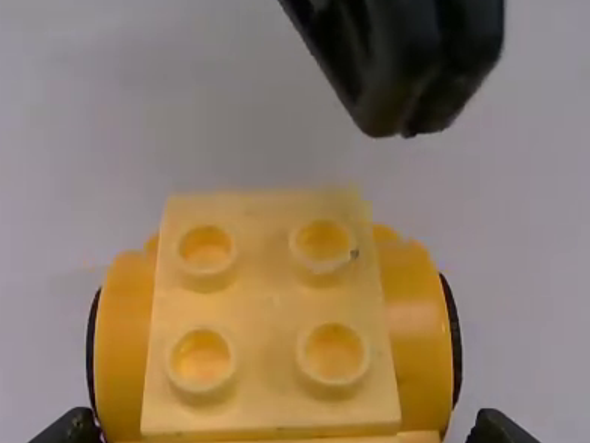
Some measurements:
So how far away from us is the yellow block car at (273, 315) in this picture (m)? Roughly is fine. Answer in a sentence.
The range from the camera to the yellow block car at (273, 315) is 0.08 metres.
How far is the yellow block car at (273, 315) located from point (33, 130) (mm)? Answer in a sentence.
Measured in 3D, the distance from the yellow block car at (273, 315) to point (33, 130) is 110 millimetres.
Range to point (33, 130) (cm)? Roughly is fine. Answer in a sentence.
Measured from the camera, point (33, 130) is 16 centimetres away.
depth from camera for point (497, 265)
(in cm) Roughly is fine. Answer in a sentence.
Point (497, 265) sits 13 centimetres from the camera.
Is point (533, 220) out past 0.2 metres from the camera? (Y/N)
N
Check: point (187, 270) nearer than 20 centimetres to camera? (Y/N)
Y
